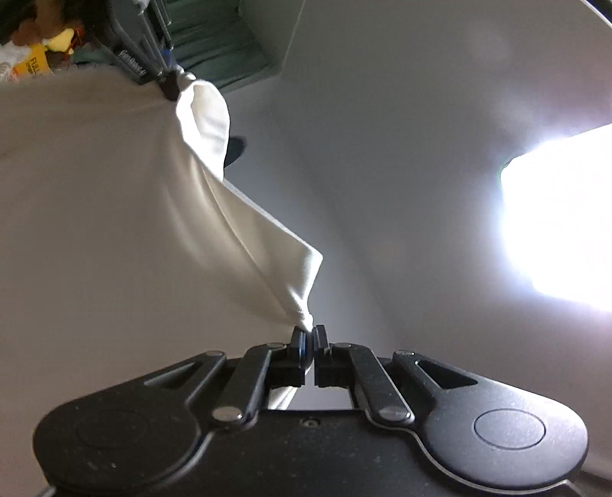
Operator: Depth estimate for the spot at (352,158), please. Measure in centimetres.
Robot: around 140.1 centimetres
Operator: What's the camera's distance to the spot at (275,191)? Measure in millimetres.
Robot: around 1897 millimetres
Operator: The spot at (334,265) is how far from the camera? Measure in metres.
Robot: around 2.026 metres
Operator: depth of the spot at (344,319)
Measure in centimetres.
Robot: around 206.2 centimetres
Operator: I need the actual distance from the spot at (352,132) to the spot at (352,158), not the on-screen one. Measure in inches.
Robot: around 6.5 inches
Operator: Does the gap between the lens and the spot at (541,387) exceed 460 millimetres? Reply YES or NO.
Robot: YES
